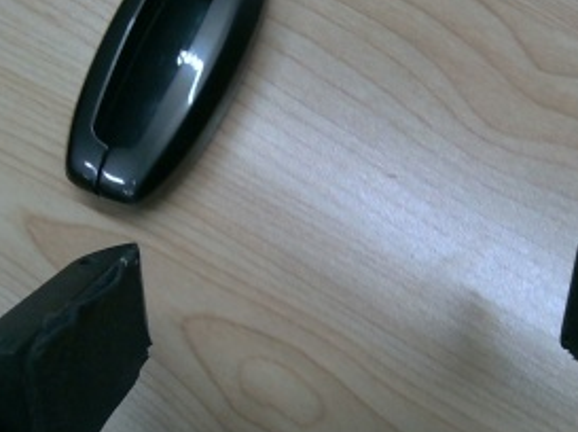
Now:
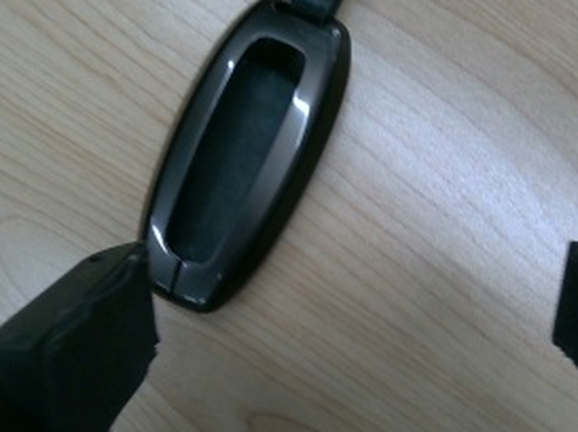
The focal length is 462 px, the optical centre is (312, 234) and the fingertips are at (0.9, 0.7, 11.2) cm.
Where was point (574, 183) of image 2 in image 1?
[490, 73]
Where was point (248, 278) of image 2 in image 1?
[178, 176]
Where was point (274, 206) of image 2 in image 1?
[196, 105]
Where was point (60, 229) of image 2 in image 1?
out of view
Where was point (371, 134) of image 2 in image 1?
[293, 44]
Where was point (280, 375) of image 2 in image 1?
[215, 275]
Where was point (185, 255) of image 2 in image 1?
[112, 142]
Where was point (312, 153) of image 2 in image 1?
[232, 59]
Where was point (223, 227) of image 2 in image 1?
[147, 117]
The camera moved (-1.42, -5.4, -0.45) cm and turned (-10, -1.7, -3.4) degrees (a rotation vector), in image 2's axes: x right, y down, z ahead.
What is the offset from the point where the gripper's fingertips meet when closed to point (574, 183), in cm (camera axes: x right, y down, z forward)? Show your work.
Match in image 1: (490, 73)
Lens distortion: small
Corrected for the turn = (490, 73) rotated by (10, 1.7, 3.4) degrees = (534, -14)
Shift in y = -14 − 183 = -197 px
Pixels from centre = -14 − 234 = -248 px
Depth = (focal length × move down − pixels from centre × move ahead) / shift = (462 × (-5.4) − (-248) × (-0.45)) / (-197) = (-2494.8 − 111.6) / (-197) = -2606.4 / (-197) = 13.2 cm
Right of the camera = (x − centre x) × depth / focal length = (574 − 312) × 13.2 / 462 = 7.5 cm
Down from the camera = (y − centre y) × depth / focal length = (183 − 234) × 13.2 / 462 = -1.5 cm
Offset = (right, down, depth) − fingertips = (7.5, -1.5, 13.2) − (0.9, 0.7, 11.2) = (6.6, -2.2, 2.0) cm
Between the fingers? no
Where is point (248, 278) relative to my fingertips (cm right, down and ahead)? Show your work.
Match in image 1: (178, 176)
Lens distortion: small
Corrected for the turn = (178, 176) rotated by (10, 1.7, 3.4) degrees = (194, 84)
Shift in y = 84 − 278 = -194 px
Pixels from centre = 84 − 234 = -150 px
Depth = (focal length × move down − pixels from centre × move ahead) / shift = (462 × (-5.4) − (-150) × (-0.45)) / (-194) = (-2494.8 − 67.5) / (-194) = -2562.3 / (-194) = 13.2 cm
Right of the camera = (x − centre x) × depth / focal length = (248 − 312) × 13.2 / 462 = -1.8 cm
Down from the camera = (y − centre y) × depth / focal length = (278 − 234) × 13.2 / 462 = 1.3 cm
Offset = (right, down, depth) − fingertips = (-1.8, 1.3, 13.2) − (0.9, 0.7, 11.2) = (-2.7, 0.6, 2.0) cm
Between the fingers? no
